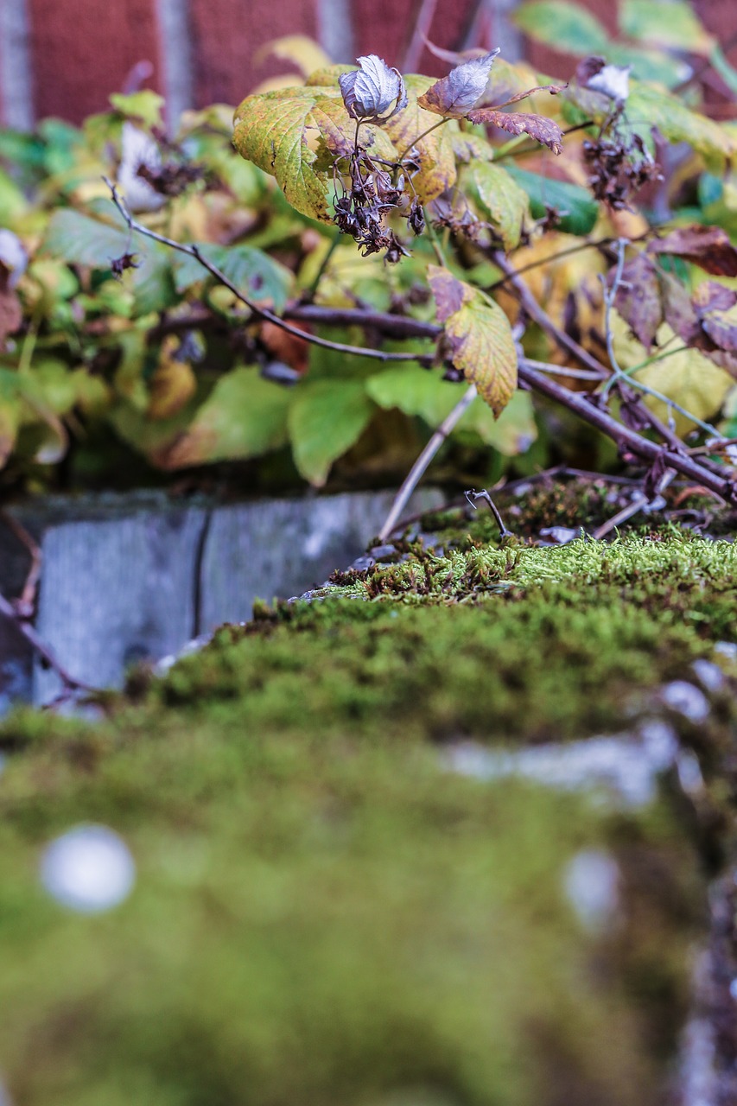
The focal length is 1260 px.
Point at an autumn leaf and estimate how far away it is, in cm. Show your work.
Pixel: (476, 338)
Edge pixels: (437, 265), (508, 402)
Size in the image = sqrt((508 - 437)**2 + (402 - 265)**2) = 154 px
Real size ~ 6.1 cm
Distance from the camera = focal length * real size / size in the image = 1260 * 6.1 / 154 = 49.9 cm
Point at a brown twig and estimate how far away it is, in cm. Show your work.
Pixel: (249, 301)
Edge pixels: (103, 180), (428, 363)
Size in the image = sqrt((428 - 103)**2 + (363 - 180)**2) = 373 px
Real size ~ 16.1 cm
Distance from the camera = focal length * real size / size in the image = 1260 * 16.1 / 373 = 54.4 cm
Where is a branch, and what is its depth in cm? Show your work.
Pixel: (425, 462)
Edge pixels: (378, 539), (473, 384)
Size in the image = sqrt((473 - 378)**2 + (539 - 384)**2) = 182 px
Real size ~ 8.4 cm
Distance from the camera = focal length * real size / size in the image = 1260 * 8.4 / 182 = 58.2 cm
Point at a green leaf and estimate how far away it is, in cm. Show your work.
Pixel: (441, 403)
Edge pixels: (371, 378), (535, 434)
Size in the image = sqrt((535 - 371)**2 + (434 - 378)**2) = 173 px
Real size ~ 8.7 cm
Distance from the camera = focal length * real size / size in the image = 1260 * 8.7 / 173 = 63.4 cm
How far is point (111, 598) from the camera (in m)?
0.685
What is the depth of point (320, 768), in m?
0.334
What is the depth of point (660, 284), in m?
0.562
